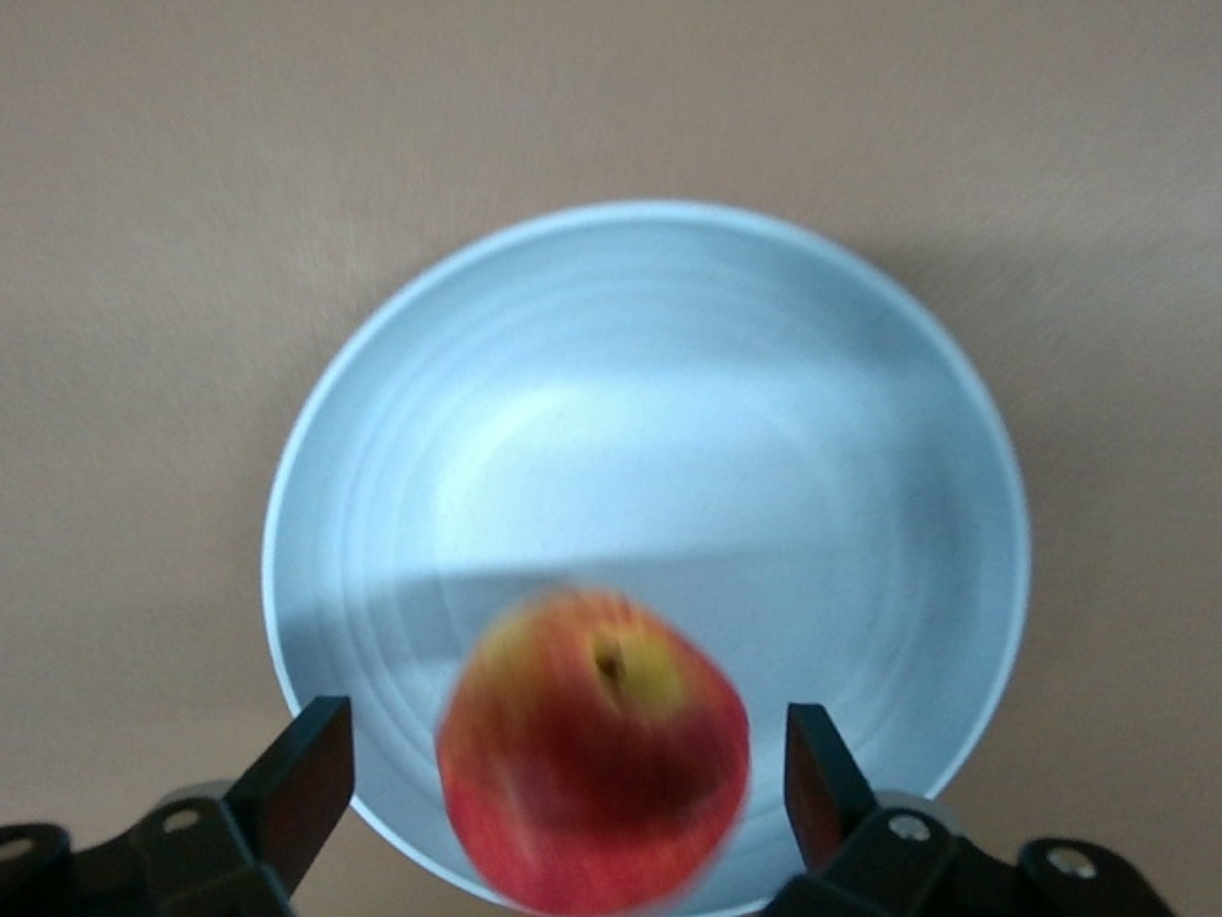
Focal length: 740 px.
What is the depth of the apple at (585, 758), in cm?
17.4
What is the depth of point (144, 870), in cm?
9.6
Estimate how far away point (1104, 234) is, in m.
0.20
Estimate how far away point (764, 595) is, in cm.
21.5
